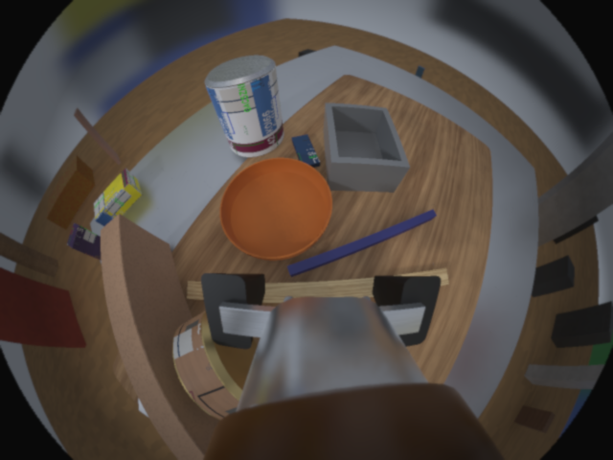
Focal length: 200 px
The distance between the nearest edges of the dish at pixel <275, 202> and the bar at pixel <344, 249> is 0.6 cm.
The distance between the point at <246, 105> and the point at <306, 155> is 9.1 cm.
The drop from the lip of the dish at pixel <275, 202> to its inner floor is 1.8 cm.
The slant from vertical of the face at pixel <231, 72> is 90°.
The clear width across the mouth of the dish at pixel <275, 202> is 10.7 cm.
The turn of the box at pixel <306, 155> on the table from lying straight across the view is 74°.
